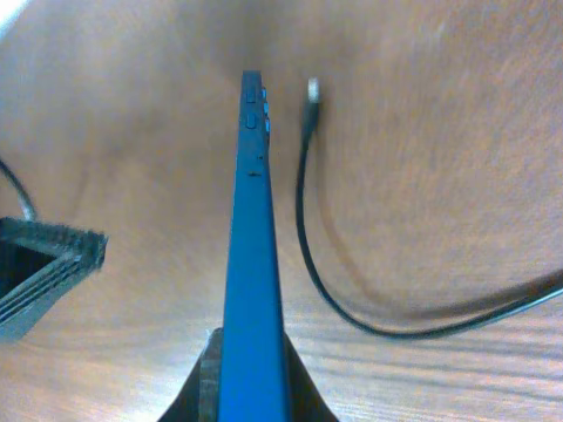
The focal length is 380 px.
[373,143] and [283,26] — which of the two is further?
[283,26]

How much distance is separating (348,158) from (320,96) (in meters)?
0.04

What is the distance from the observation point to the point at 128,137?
33.0cm

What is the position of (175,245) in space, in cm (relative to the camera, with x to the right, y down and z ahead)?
(-8.7, 2.8, 30.7)

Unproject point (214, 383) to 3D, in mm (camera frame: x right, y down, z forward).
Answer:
(-12, 31, 67)

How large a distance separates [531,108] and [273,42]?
14.3 centimetres

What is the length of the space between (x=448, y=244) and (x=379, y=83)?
8.8 centimetres

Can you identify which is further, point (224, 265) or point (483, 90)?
point (224, 265)

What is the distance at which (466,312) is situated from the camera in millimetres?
188

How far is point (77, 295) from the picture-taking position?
413 mm

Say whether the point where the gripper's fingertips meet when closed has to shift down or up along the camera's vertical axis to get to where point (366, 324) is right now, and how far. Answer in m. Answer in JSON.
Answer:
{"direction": "down", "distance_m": 0.029}

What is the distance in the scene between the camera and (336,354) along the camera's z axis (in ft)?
0.76

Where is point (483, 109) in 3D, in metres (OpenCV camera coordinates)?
(0.090, -0.045, 0.175)

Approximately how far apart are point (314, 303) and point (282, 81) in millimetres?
138

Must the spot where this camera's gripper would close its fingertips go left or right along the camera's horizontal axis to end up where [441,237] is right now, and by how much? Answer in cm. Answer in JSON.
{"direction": "right", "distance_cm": 8.4}

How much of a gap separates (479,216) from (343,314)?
0.09 meters

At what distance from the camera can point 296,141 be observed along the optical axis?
0.23 meters

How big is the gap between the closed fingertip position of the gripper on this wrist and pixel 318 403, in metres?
0.04

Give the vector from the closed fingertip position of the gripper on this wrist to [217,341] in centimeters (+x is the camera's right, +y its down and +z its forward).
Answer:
(-0.8, -0.5, -1.1)

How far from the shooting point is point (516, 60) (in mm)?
166

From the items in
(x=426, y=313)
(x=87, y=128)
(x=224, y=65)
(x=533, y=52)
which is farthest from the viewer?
(x=87, y=128)

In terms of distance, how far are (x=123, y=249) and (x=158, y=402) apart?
146 mm

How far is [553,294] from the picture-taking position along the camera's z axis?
0.17m

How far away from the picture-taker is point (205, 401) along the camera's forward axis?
62 mm

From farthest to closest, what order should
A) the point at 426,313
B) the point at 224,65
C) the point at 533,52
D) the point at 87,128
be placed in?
1. the point at 87,128
2. the point at 224,65
3. the point at 426,313
4. the point at 533,52

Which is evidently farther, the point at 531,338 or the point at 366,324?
the point at 366,324

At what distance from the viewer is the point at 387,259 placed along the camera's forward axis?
207 millimetres
